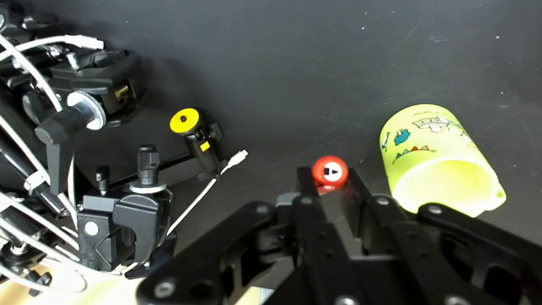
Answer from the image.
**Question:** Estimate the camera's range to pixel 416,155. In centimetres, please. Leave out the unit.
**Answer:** 27.4

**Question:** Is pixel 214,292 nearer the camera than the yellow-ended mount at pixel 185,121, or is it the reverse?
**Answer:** pixel 214,292

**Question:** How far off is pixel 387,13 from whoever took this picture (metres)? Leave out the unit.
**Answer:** 0.285

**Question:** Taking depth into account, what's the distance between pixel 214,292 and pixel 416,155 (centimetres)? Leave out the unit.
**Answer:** 24.0

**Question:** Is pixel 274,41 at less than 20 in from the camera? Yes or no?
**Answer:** yes

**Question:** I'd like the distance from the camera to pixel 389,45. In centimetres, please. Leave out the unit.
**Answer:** 30.1

